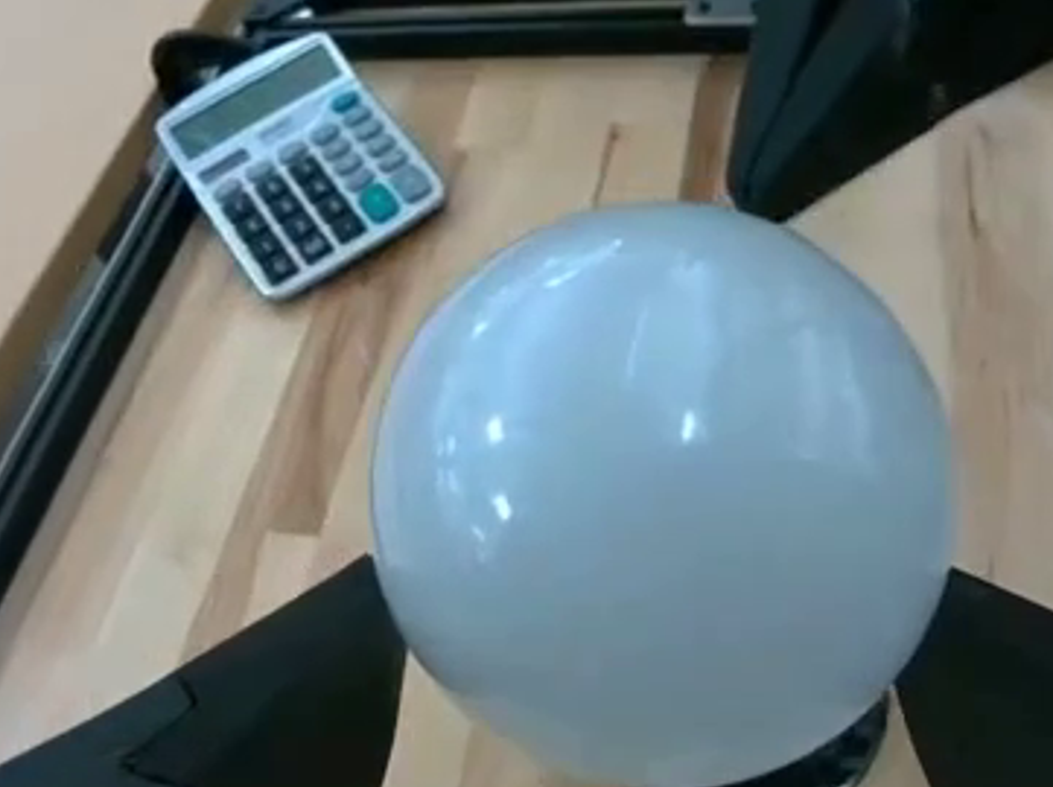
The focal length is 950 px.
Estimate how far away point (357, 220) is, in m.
0.525
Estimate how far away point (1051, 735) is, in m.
0.075
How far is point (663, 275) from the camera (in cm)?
8.6
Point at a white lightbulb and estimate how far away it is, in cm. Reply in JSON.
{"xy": [660, 456], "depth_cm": 8.1}
